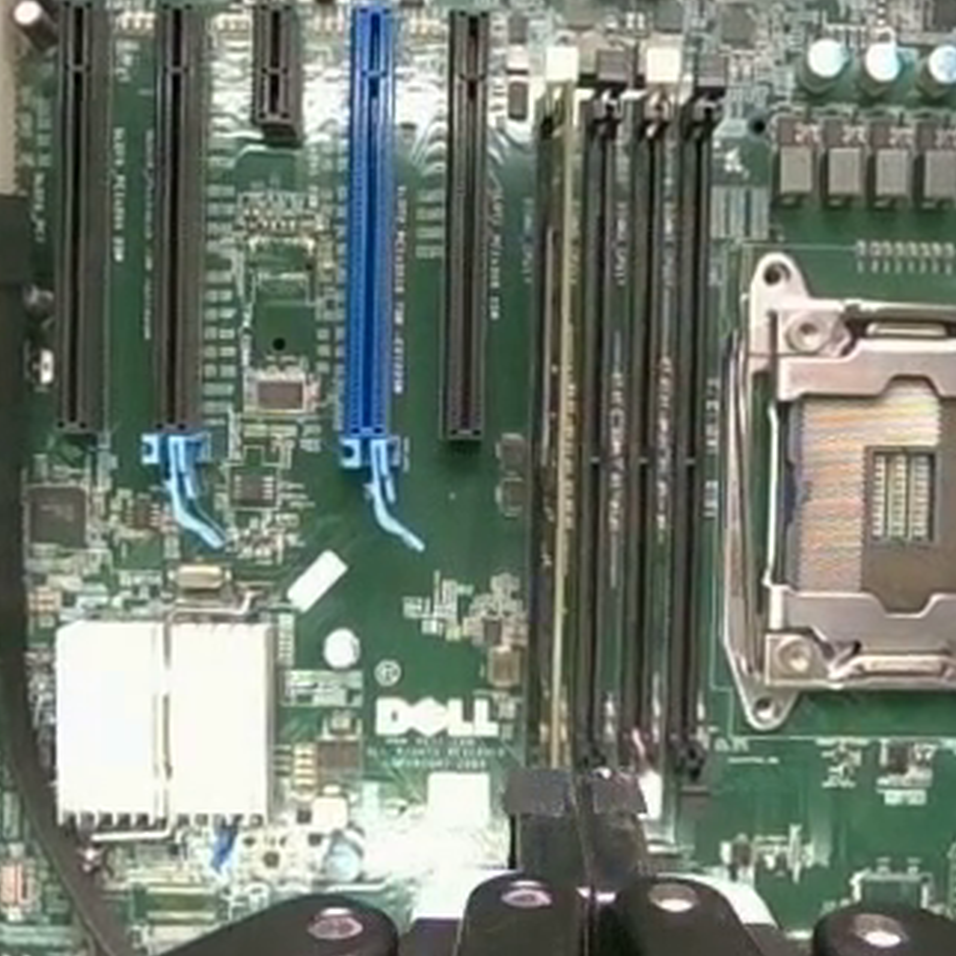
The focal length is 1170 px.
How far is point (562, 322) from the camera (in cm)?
22.6
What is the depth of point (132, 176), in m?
0.25
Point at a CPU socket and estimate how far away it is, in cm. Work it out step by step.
Position in the image: (901, 434)
Edges: (898, 304), (898, 690)
Span in the image = 690 - 304 = 386 px
Real span: about 8.3 cm
Distance = focal length * real span / span in the image = 1170 * 8.3 / 386 = 25.2 cm
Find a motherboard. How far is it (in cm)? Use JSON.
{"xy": [782, 476], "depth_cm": 25.2}
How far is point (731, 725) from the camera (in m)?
0.26
